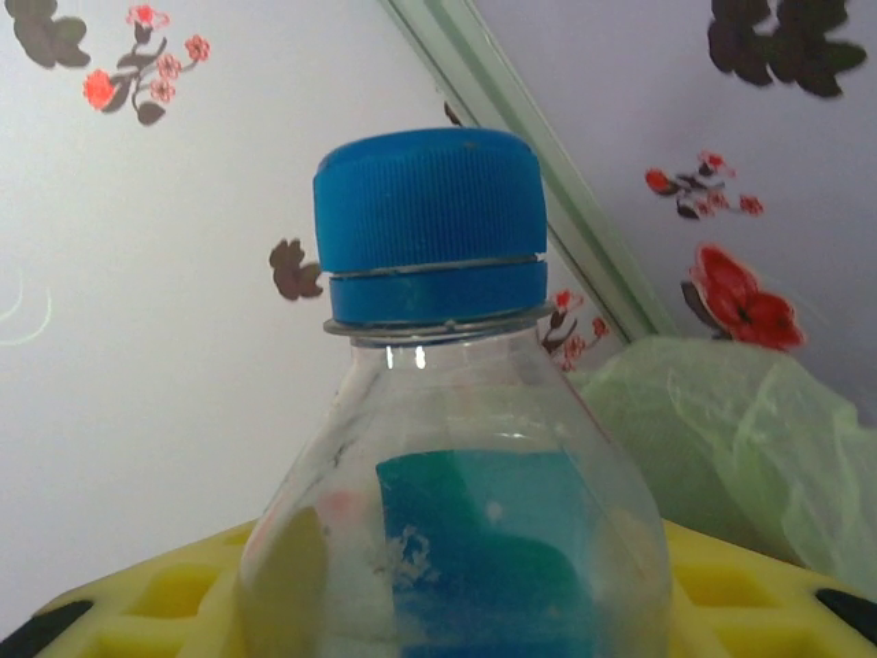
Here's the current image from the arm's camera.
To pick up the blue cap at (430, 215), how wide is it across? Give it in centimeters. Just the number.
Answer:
3.3
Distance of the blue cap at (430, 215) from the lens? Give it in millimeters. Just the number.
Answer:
68
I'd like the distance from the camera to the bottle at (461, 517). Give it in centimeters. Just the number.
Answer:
6.1
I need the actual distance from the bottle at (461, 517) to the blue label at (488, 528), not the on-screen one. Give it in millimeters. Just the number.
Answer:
3
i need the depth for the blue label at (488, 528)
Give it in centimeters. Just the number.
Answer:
6.0
